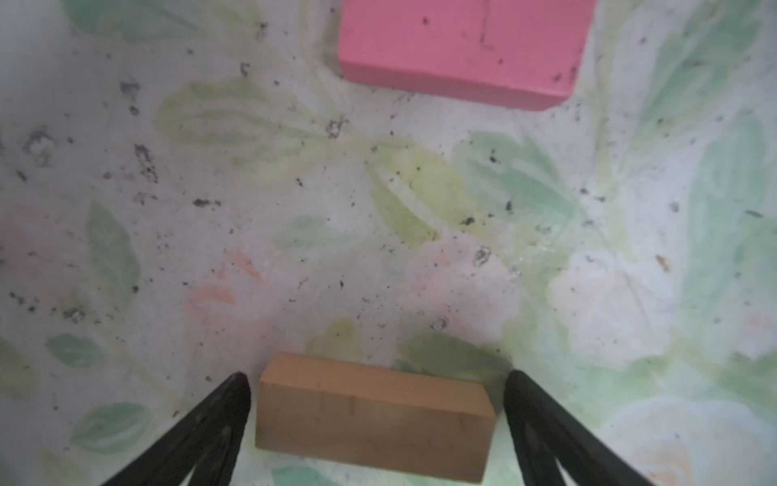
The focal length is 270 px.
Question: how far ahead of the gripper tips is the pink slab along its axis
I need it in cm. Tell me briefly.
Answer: Approximately 1.7 cm.

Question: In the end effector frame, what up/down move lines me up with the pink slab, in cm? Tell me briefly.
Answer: Go 9.5 cm up.

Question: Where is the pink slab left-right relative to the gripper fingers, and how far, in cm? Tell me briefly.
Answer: Something like 2.8 cm to the right.

